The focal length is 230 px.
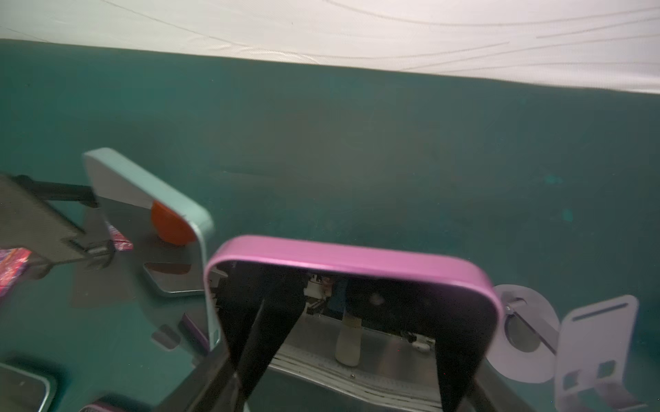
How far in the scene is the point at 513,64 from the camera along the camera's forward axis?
0.320m

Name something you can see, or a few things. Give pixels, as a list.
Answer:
- pink-edged phone (350,262)

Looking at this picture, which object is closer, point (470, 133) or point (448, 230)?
point (448, 230)

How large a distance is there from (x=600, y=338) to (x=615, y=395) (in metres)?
0.049

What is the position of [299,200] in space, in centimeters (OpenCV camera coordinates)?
(-4.9, 0.2, 27.6)

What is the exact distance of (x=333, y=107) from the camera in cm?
31.4

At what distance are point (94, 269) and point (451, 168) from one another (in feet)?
1.356

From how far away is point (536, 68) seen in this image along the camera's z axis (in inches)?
12.69

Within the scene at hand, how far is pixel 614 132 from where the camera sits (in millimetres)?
304

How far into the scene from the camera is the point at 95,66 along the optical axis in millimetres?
334

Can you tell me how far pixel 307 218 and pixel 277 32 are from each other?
0.781ft

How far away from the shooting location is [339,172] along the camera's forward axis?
0.286 meters

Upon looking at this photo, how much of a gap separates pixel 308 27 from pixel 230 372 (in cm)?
34.6

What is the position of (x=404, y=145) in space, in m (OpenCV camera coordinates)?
(0.081, -0.064, 0.298)

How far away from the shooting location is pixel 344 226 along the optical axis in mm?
267

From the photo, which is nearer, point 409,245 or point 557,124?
point 409,245

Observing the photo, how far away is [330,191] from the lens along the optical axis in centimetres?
27.9

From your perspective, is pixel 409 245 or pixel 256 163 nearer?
pixel 409 245
